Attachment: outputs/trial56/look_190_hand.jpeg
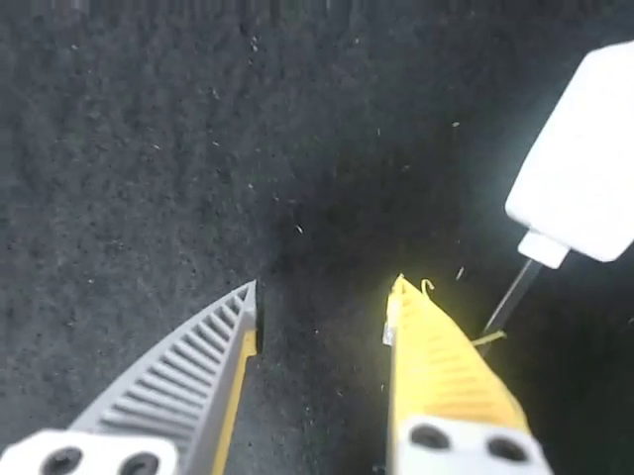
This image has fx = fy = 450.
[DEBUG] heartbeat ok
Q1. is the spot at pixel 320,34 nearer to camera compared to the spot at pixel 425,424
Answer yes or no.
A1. no

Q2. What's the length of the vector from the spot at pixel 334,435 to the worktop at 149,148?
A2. 10.6 centimeters

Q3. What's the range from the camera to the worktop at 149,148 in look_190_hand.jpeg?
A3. 12.7 centimeters

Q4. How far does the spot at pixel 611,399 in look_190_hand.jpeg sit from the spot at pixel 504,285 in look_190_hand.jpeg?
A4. 5.5 centimeters

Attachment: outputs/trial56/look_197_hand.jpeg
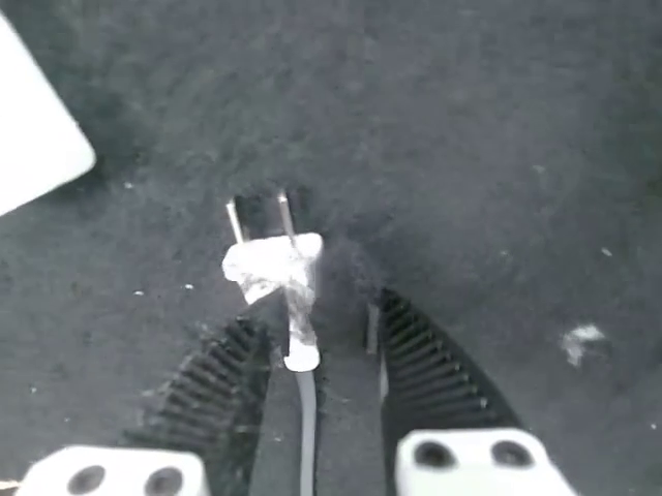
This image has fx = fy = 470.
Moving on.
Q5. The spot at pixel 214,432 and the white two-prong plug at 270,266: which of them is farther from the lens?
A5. the white two-prong plug at 270,266

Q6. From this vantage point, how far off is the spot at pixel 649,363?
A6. 13.5 centimeters

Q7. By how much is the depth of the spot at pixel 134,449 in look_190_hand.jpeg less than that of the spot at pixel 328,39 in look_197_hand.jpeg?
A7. 3.3 centimeters

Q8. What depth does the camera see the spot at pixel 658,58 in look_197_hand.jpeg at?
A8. 10.0 centimeters

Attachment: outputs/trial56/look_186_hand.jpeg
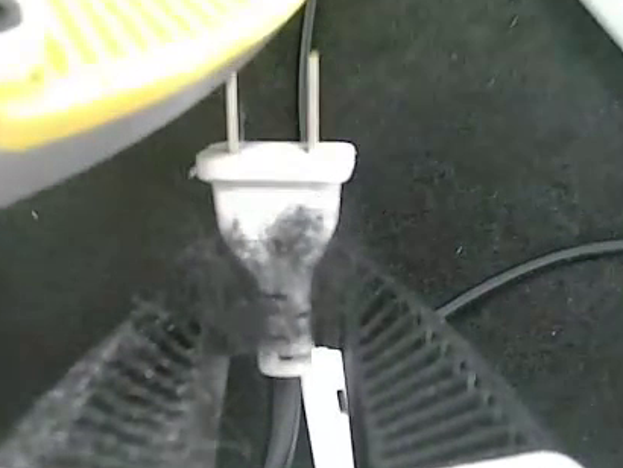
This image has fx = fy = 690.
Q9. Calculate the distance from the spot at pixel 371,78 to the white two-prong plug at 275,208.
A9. 8.4 centimeters

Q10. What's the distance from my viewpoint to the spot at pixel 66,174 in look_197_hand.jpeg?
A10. 10.7 centimeters

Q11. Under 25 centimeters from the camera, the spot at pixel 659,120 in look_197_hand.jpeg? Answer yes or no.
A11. yes

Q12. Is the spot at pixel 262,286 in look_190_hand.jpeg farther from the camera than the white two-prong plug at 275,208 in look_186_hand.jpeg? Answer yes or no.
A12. yes

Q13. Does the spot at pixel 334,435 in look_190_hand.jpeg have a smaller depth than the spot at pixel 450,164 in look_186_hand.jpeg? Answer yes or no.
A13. yes

